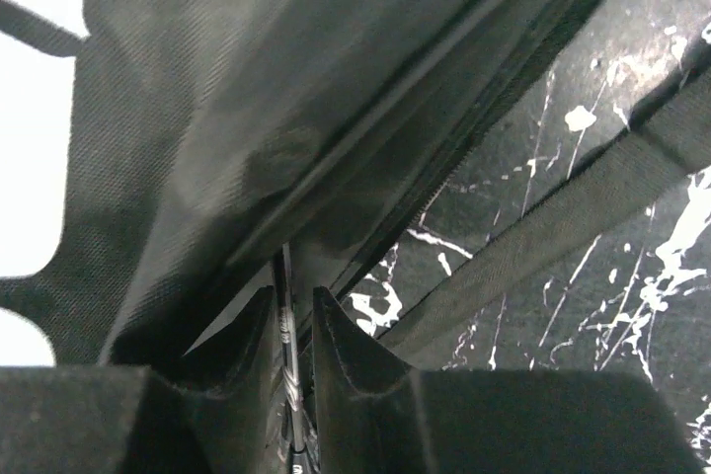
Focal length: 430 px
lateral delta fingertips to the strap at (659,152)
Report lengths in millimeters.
Right: 96 mm
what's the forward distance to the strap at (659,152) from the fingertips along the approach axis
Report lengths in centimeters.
0.8 cm
